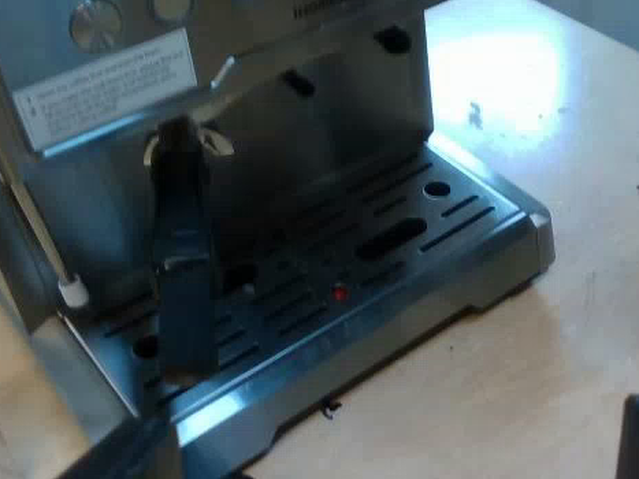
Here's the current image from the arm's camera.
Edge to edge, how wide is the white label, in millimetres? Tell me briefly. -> Somewhere near 25 millimetres.
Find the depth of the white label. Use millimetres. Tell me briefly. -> Roughly 311 millimetres from the viewpoint.
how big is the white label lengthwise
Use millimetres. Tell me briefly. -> Looks like 68 millimetres.
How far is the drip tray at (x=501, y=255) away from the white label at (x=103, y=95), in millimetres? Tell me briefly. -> I get 295 millimetres.
